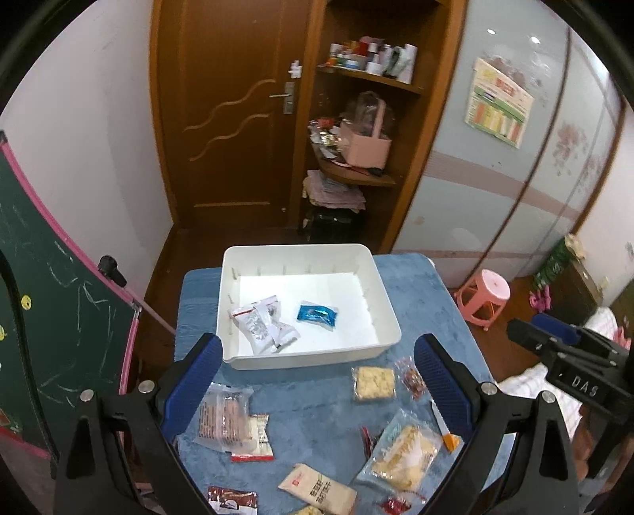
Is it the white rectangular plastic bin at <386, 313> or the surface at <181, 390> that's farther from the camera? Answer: the white rectangular plastic bin at <386, 313>
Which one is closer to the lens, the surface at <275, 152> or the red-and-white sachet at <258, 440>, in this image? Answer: the red-and-white sachet at <258, 440>
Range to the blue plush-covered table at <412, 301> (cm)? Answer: 56 centimeters
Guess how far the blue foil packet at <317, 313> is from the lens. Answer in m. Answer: 0.49 meters
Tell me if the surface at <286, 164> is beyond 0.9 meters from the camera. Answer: yes
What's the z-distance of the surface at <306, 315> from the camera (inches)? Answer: 19 inches
